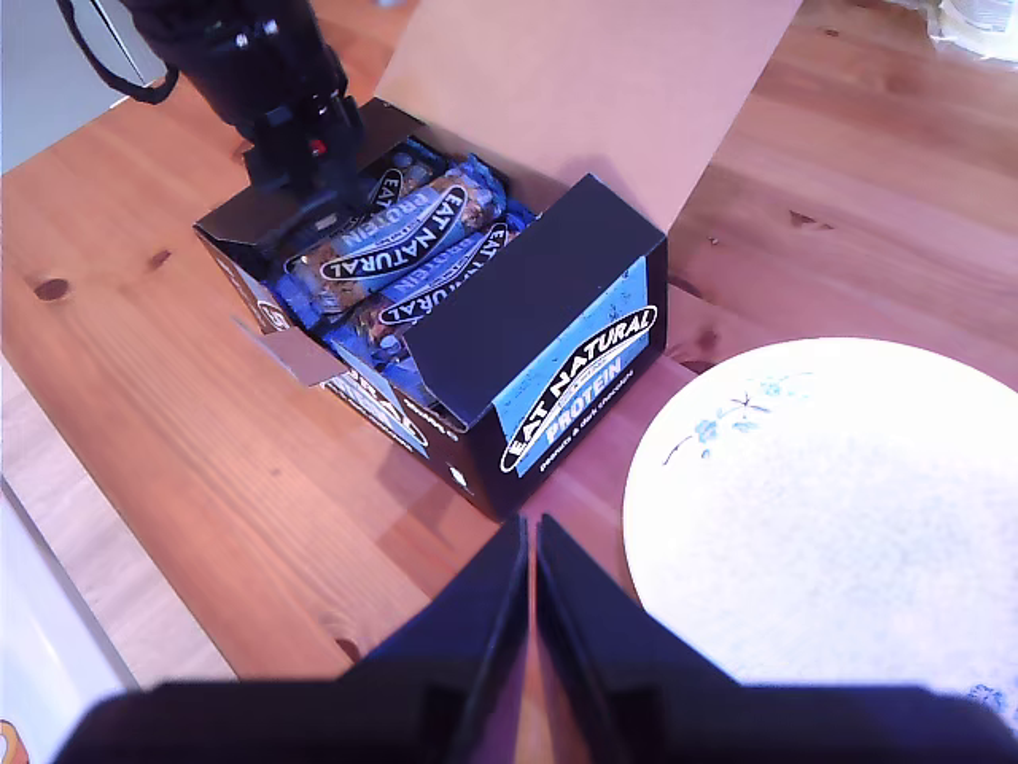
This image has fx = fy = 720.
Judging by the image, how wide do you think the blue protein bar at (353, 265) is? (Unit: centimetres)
3.7cm

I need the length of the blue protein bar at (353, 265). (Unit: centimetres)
13.6cm

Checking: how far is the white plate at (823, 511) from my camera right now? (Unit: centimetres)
33.3cm

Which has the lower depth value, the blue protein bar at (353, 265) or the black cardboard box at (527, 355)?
the black cardboard box

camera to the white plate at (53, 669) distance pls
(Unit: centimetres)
34.3cm

